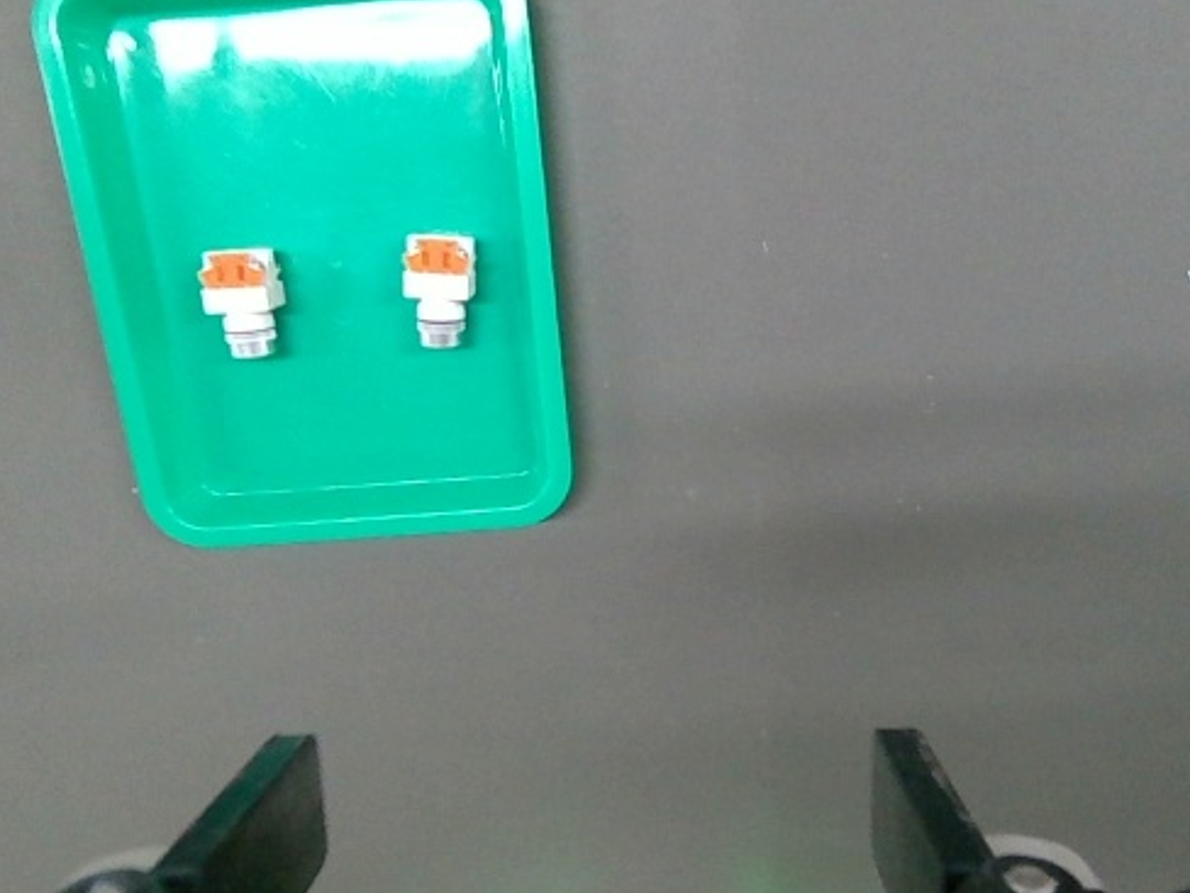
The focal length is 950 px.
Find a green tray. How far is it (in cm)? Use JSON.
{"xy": [308, 103], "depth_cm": 53.5}
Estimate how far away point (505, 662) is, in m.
0.637
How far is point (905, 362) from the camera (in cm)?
58.4
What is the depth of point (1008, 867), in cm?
11.0
